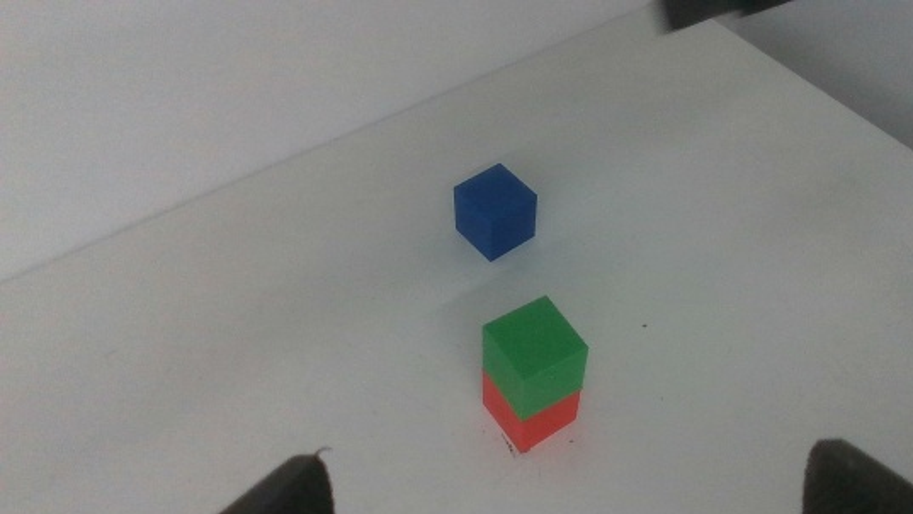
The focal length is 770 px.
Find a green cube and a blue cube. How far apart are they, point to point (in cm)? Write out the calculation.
Green cube: at (534, 348), depth ≈ 48.5 cm
Blue cube: at (493, 196), depth ≈ 62.7 cm
Gap in the image plane ≈ 12.2 cm
Depth gap = 62.7 - 48.5 = 14.2 cm
Total distance = √(gap in the image plane² + depth gap²) = √(12.2² + 14.2²) = 18.7 cm
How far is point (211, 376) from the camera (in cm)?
58.3
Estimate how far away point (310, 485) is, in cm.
10.7
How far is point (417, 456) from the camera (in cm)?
54.5
